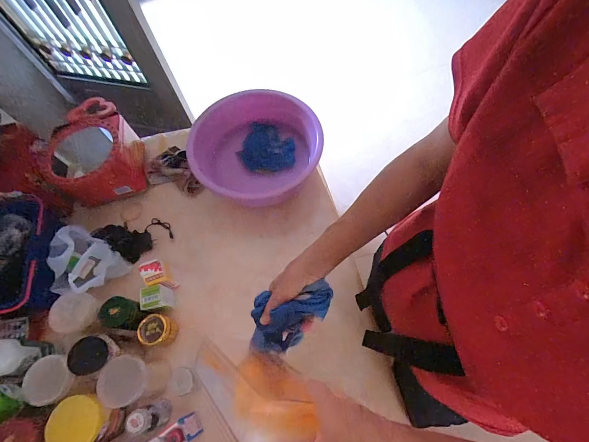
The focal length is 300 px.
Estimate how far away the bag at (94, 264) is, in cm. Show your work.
Edge pixels: (48, 265), (132, 265)
Real size ≈ 18.7 cm
Size in pixels = 132 − 48 = 84 px
Depth = focal length × real size / size in pixels = 300 × 18.7 / 84 = 66.8 cm
